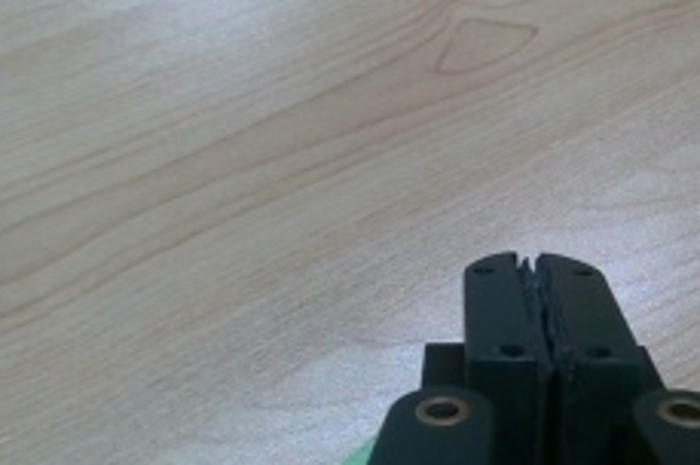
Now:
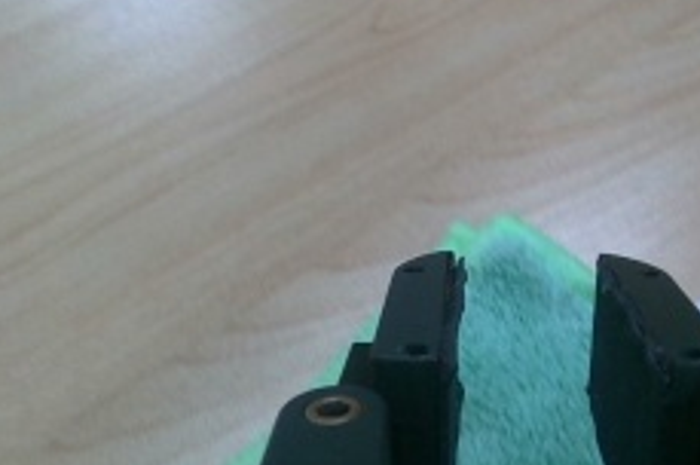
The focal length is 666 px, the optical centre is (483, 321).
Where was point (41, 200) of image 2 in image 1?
[57, 234]
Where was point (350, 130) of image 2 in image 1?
[403, 183]
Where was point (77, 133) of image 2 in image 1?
[105, 159]
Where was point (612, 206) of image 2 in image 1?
[684, 298]
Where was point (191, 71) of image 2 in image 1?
[235, 100]
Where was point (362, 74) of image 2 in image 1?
[421, 120]
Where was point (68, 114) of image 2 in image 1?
[97, 137]
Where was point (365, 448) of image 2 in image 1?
on the gripper
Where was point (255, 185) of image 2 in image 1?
[293, 238]
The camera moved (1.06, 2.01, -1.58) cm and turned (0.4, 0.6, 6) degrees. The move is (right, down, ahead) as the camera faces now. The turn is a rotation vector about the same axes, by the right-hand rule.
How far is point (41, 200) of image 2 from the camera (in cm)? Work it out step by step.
Same point in image 1: (57, 234)
Lens distortion: small
Without the rotation = (57, 234) rotated by (-0.4, -0.6, -6) degrees = (41, 284)
Shift in y = 284 - 200 = 84 px
Pixels from centre = 284 - 321 = -37 px
Depth = (focal length × move down - pixels from centre × move ahead) / shift = (666 × 2.01 - (-37) × (-1.58)) / 84 = (1338.66 - 58.46) / 84 = 1280.2 / 84 = 15.2 cm
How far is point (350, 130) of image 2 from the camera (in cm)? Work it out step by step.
Same point in image 1: (403, 183)
Lens distortion: small
Without the rotation = (403, 183) rotated by (-0.4, -0.6, -6) degrees = (382, 197)
Shift in y = 197 - 130 = 67 px
Pixels from centre = 197 - 321 = -124 px
Depth = (focal length × move down - pixels from centre × move ahead) / shift = (666 × 2.01 - (-124) × (-1.58)) / 67 = (1338.66 - 195.92) / 67 = 1142.74 / 67 = 17.1 cm
